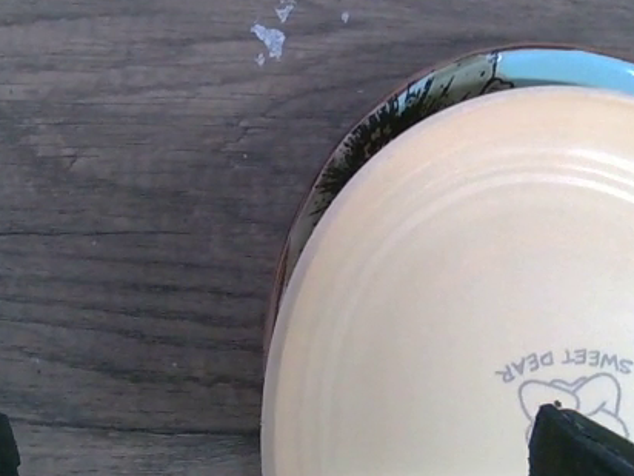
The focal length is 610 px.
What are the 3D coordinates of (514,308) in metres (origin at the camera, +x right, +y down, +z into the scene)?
(0.059, 0.021, 0.186)

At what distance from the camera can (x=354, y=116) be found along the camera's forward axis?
23.0 centimetres

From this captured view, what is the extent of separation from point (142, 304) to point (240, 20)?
11.6 centimetres

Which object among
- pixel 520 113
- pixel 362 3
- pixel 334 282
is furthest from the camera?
pixel 362 3

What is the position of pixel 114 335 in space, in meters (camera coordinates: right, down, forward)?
(-0.066, 0.032, 0.192)

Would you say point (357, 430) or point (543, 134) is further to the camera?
point (543, 134)

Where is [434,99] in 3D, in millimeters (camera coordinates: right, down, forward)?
(37, -43, 191)

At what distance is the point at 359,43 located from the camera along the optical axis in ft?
0.784

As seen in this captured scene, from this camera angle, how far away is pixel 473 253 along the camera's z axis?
18.5 centimetres

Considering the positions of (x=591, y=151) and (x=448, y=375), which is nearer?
(x=448, y=375)

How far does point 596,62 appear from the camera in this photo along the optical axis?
20.3cm

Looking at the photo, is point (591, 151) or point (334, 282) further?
point (591, 151)

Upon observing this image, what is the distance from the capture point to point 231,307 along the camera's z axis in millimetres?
201

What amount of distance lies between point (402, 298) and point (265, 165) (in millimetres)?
75

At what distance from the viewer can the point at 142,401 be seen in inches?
7.41

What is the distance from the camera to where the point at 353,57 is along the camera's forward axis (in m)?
0.237

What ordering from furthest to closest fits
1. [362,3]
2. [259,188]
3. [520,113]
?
[362,3] > [259,188] > [520,113]

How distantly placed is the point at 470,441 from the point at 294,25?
6.40 inches

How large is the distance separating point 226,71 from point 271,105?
0.022 metres

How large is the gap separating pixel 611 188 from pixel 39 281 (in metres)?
0.187

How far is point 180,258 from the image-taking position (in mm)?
203

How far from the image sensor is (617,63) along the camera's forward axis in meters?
0.204

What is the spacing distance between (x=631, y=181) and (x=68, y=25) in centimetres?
20.5
